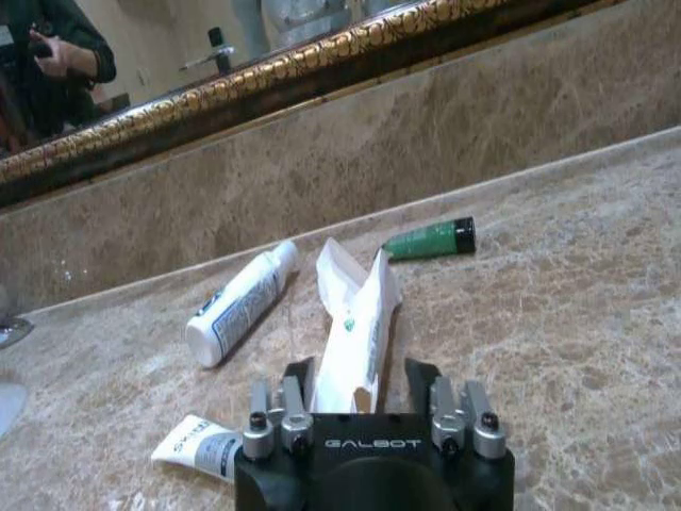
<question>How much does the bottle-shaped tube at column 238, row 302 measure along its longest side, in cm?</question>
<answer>14.1 centimeters or so.</answer>
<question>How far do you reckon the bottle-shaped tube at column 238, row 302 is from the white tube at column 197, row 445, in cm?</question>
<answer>About 11.7 centimeters.</answer>
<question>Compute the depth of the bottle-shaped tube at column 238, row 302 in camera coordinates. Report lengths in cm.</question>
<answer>The camera is 32.1 centimeters from the bottle-shaped tube at column 238, row 302.</answer>
